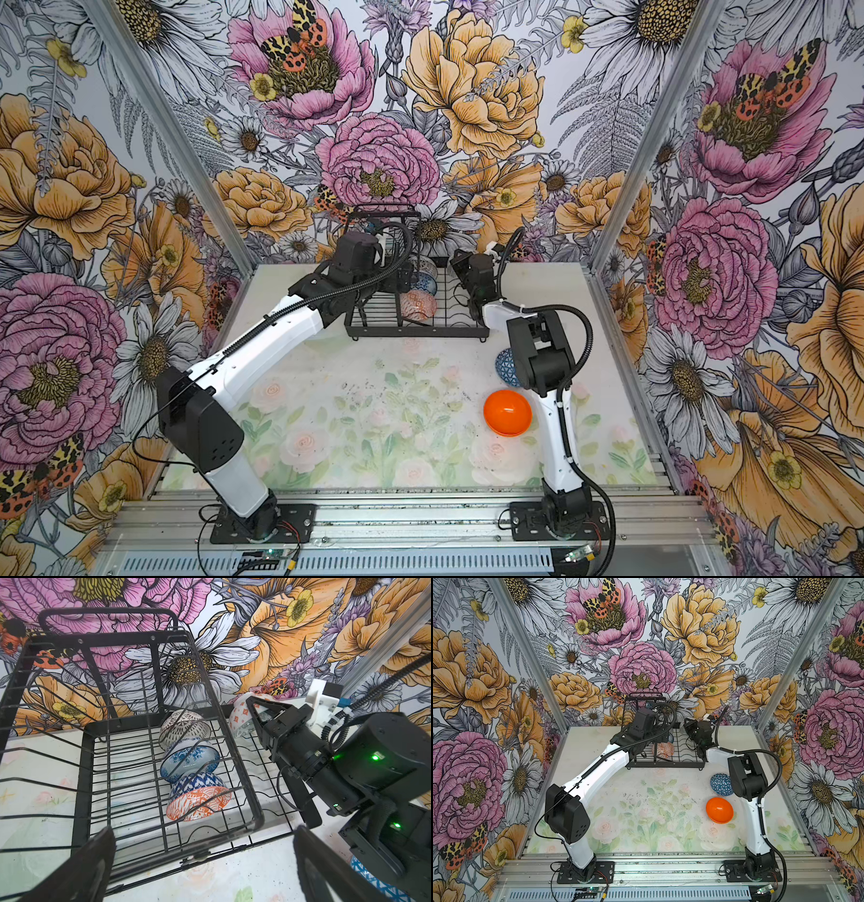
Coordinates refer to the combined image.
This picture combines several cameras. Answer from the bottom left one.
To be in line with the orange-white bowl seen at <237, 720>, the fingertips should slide 64 mm to the right.
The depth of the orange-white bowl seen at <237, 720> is 343 mm.
